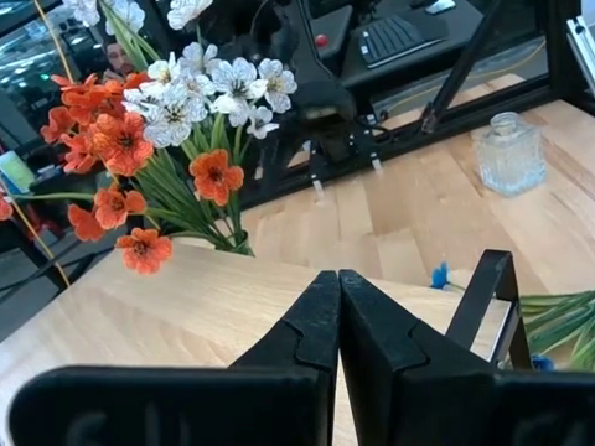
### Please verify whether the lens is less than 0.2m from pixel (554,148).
No.

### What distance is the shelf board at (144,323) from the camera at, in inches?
12.2in.

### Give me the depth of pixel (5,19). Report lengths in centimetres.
308.5cm.

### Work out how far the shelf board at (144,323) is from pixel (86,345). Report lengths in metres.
0.056m.

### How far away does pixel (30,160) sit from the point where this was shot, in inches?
95.6in.

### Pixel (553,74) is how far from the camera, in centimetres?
61.7cm.

